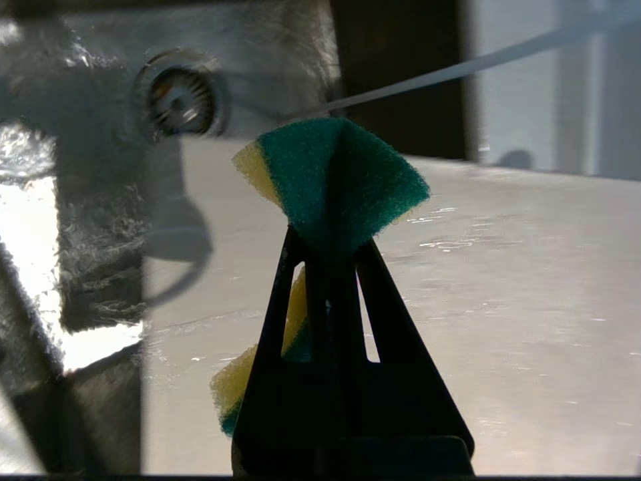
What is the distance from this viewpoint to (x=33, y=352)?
0.454 m

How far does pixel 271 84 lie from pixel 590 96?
16.07 inches

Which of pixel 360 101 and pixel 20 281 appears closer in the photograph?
pixel 20 281

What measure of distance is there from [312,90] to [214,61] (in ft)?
0.502

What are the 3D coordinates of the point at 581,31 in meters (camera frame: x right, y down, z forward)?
(0.315, -0.253, 0.549)

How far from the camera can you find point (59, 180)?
1.511 ft

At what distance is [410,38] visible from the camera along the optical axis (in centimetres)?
52.3

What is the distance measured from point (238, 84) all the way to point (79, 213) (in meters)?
0.259

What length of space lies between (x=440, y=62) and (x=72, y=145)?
42.8 cm

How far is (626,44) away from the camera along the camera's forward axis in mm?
523

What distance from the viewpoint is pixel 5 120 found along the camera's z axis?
424 millimetres

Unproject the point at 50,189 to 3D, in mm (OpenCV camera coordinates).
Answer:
(-298, -56, 456)

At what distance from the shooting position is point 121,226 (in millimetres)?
504

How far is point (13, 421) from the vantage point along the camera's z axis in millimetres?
264

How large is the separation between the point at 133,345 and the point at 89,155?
0.232 meters

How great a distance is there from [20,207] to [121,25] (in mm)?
230

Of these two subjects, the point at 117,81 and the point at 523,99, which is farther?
the point at 523,99

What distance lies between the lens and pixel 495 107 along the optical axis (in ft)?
1.918

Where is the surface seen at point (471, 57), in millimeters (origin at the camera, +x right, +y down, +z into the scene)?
(170, -207, 506)

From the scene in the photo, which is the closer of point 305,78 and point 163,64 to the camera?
point 163,64

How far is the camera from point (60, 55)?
44.3cm
